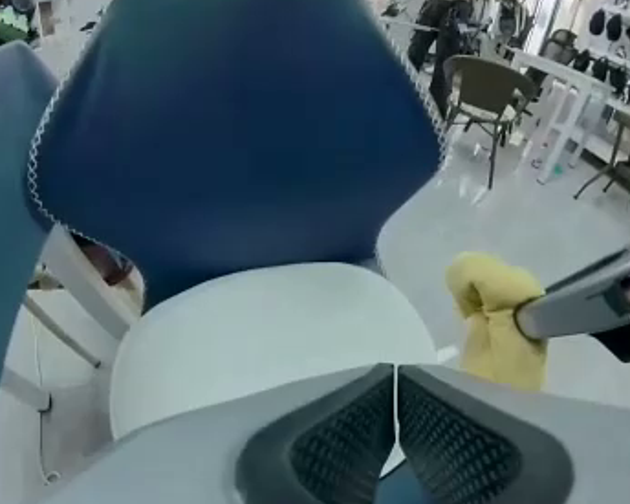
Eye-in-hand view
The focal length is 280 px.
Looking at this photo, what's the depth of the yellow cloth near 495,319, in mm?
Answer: 170
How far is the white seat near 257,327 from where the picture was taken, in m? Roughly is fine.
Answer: 0.37
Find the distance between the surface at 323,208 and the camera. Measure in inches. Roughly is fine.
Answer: 14
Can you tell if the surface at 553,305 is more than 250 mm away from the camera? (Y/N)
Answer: N
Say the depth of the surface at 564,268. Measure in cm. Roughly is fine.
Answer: 94
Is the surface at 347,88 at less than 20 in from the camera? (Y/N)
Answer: Y
